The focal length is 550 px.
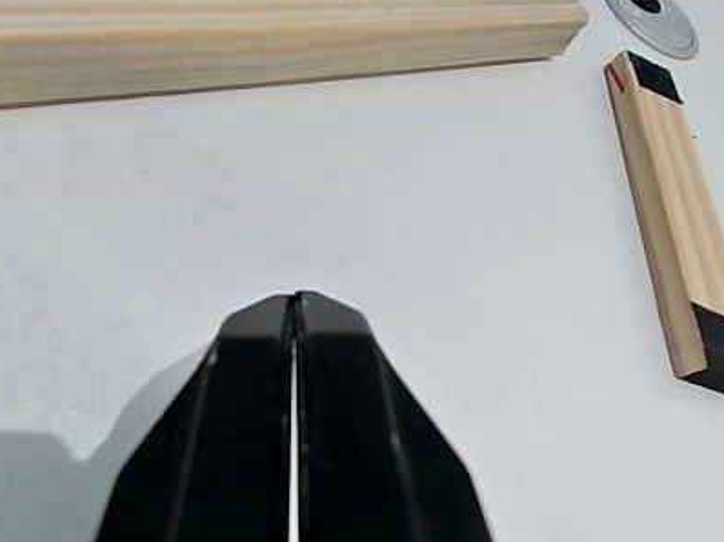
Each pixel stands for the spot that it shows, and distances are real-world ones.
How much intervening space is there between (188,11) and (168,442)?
10.2 cm

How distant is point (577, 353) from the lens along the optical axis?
0.157 meters

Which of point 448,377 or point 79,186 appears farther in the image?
point 448,377

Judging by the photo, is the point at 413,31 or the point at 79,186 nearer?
the point at 79,186

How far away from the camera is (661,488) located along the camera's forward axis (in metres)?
0.147

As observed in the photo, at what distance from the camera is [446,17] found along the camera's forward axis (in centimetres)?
17.1

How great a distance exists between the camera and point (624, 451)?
148mm

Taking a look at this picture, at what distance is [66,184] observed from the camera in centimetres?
11.3

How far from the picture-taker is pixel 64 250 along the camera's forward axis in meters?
0.106

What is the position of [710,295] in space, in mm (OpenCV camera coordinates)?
(102, 7, 178)

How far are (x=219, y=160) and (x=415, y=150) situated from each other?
61mm

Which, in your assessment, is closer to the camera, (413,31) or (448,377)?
(448,377)

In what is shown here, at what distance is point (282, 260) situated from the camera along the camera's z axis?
129 millimetres

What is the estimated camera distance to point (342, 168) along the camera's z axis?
15.1cm

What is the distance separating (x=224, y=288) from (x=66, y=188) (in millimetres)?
40

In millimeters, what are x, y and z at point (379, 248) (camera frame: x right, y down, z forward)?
(4, -6, 143)

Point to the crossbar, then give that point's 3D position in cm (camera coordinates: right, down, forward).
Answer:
(673, 211), at (9.9, -1.9, 19.2)

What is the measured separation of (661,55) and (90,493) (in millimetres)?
286
